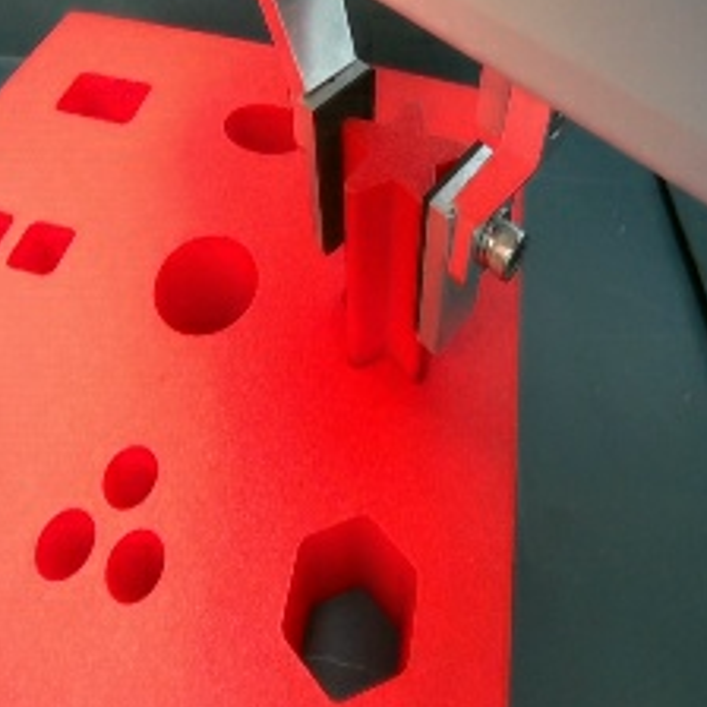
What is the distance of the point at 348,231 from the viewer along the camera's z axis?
0.417ft

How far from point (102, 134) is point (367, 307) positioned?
0.135 metres

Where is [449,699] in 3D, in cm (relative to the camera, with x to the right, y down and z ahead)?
(2.3, 6.2, 11.5)

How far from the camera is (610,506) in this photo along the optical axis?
7.51 inches

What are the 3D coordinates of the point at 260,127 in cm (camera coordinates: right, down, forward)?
(-4.0, -7.3, 21.6)

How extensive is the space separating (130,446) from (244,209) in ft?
0.255

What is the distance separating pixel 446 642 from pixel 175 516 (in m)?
0.076

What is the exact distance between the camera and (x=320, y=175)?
0.137 metres

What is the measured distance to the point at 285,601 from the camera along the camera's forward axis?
4.93 inches

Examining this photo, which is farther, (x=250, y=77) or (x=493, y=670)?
(x=250, y=77)

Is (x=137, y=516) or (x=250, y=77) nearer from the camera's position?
(x=137, y=516)

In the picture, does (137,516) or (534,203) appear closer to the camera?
(137,516)

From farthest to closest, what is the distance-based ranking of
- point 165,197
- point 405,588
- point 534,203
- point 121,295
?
point 534,203 → point 165,197 → point 121,295 → point 405,588

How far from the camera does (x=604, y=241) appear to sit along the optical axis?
0.850 ft

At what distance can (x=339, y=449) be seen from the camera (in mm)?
144

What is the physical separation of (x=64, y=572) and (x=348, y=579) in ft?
0.268

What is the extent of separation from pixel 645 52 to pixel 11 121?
229 mm

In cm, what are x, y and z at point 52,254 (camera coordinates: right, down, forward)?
(-11.2, -2.8, 18.5)

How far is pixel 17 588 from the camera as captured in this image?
0.124m

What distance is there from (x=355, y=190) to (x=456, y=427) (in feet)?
0.205

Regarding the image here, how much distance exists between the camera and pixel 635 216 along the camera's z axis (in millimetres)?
269

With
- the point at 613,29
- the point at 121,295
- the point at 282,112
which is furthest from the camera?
the point at 282,112

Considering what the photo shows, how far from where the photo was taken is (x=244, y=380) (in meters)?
0.153
